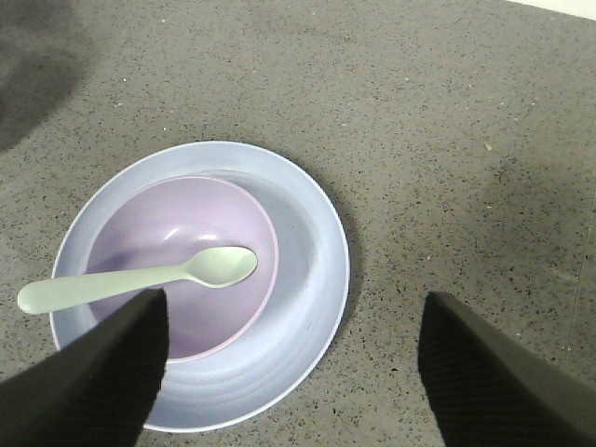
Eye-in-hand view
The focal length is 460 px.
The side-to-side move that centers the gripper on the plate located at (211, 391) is 5.9 centimeters left.
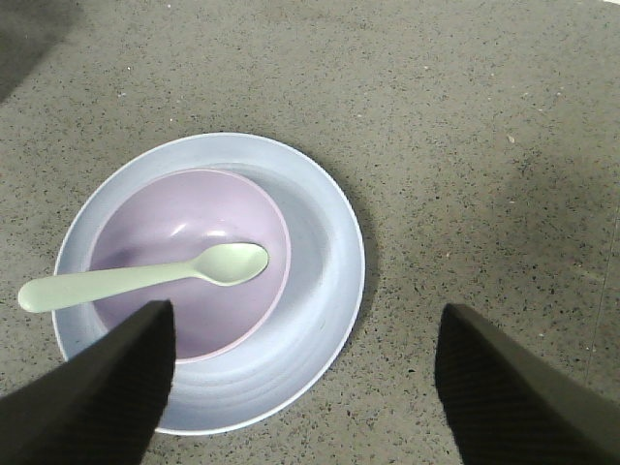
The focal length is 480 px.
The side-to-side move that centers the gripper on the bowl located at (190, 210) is 8.9 centimeters left.
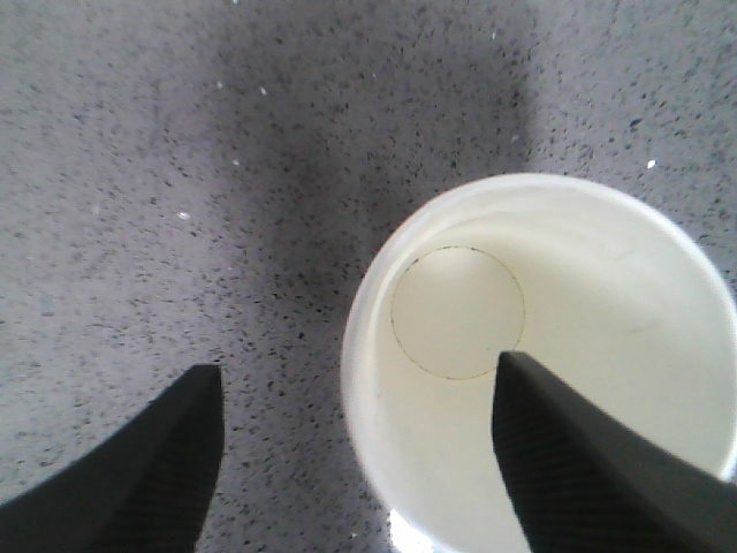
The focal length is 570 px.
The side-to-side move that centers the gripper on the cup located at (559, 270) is 6.6 centimeters right.
